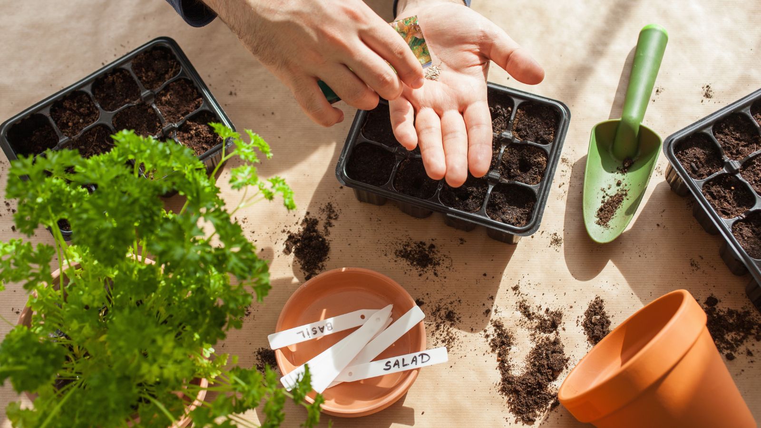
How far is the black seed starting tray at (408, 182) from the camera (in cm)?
72.2
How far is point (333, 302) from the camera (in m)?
0.710
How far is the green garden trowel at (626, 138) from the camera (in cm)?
74.8
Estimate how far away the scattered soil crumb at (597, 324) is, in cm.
72.2
